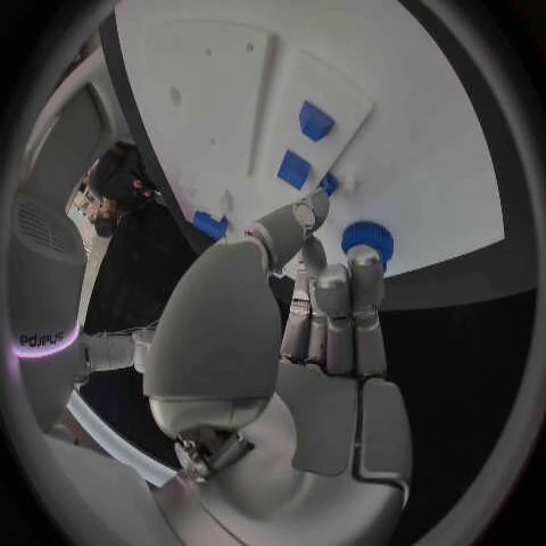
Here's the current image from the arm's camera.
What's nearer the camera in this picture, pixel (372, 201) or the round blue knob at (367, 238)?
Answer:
Pixel (372, 201)
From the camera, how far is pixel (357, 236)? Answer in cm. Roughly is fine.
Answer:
15 cm
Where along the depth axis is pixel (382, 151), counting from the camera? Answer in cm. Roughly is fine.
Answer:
8 cm
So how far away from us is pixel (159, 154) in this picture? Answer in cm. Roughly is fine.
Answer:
17 cm
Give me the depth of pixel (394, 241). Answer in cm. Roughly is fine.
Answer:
14 cm
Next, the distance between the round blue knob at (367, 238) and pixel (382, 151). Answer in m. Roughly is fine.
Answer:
0.07 m
